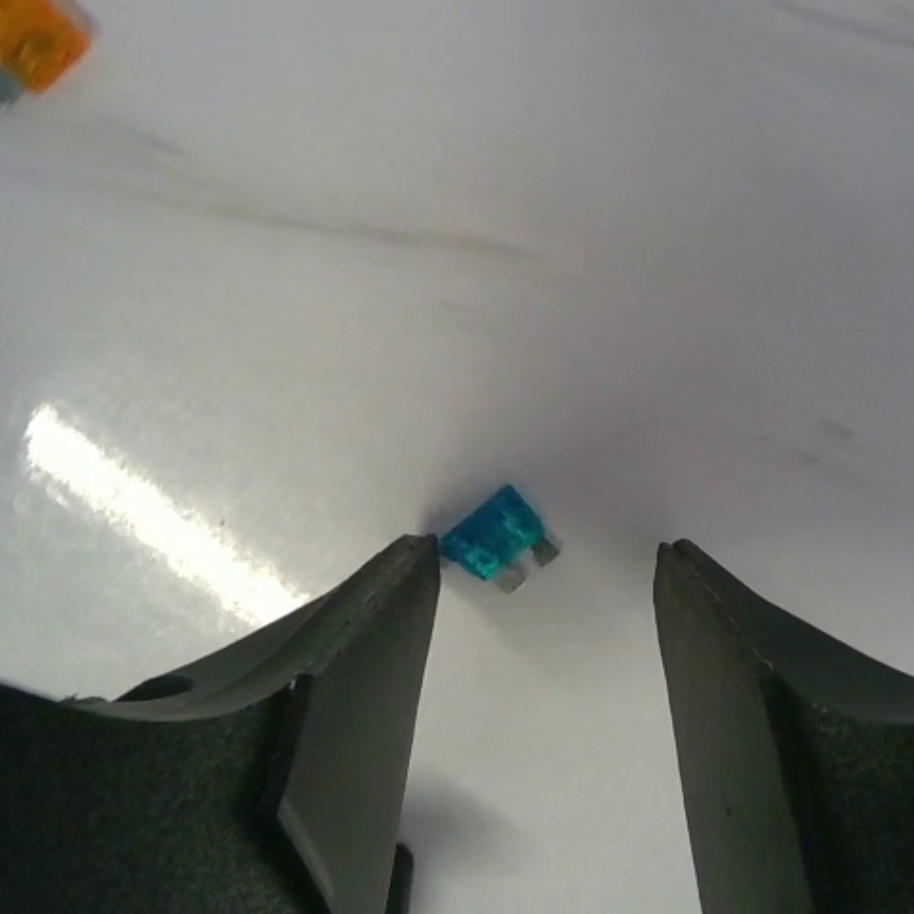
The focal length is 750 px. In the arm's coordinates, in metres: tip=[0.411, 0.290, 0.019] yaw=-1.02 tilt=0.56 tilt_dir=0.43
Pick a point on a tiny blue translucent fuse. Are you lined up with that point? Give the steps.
Tiny blue translucent fuse: at (494, 539)
Spot straight below the gripper: (530, 546)
Error right in the picture ≈ -0.007 m
Error up in the picture ≈ 0.002 m
Picture right, in the arm's axes = (cos(yaw), sin(yaw)) = (cos(-1.02), sin(-1.02)) = (0.523, -0.852)
Picture up, in the arm's axes = (-sin(yaw), cos(yaw)) = (0.852, 0.523)
Move = error right × picture right + error up × picture up = -0.007 × (0.523, -0.852) + 0.002 × (0.852, 0.523) = (-0.002, 0.007) m
Target = tip + move = (0.411, 0.290) + (-0.002, 0.007) = (0.409, 0.297) m
Distance to move = √((-0.002)² + 0.007²) = 0.007 m
Lined up (within 0.02 m)? 0.007 < 0.02, so yes
